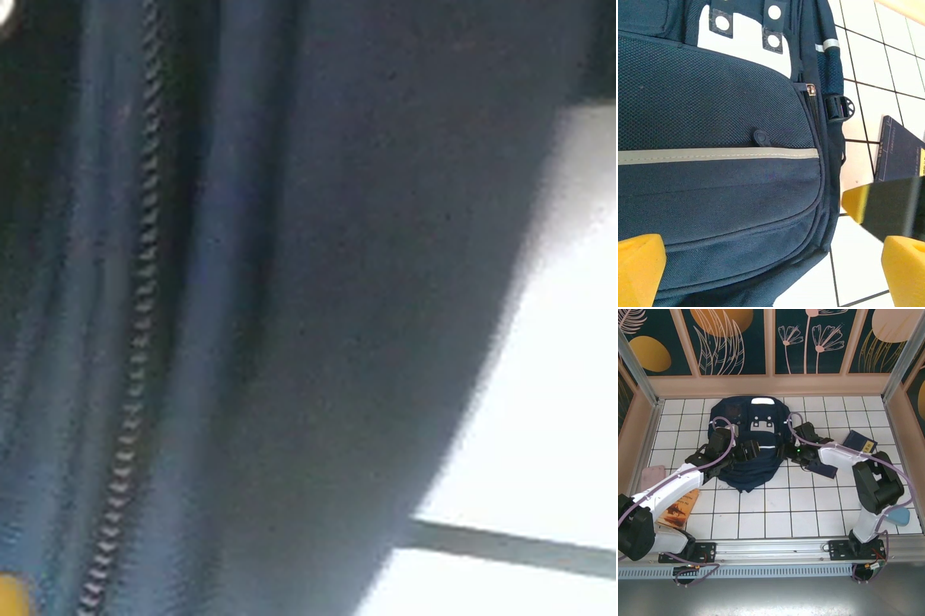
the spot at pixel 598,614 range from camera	6 inches
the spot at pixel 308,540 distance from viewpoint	5 inches
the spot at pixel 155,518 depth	5 inches
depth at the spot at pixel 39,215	5 inches
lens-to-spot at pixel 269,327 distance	5 inches
